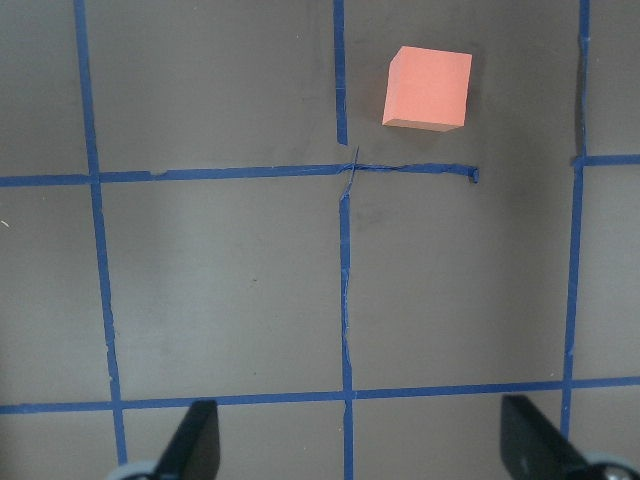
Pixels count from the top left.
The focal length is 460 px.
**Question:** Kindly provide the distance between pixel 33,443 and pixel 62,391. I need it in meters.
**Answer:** About 0.069 meters, straight-line.

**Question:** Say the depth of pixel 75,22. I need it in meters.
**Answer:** Around 0.429 meters.

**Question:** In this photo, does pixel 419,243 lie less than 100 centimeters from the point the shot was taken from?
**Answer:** Yes

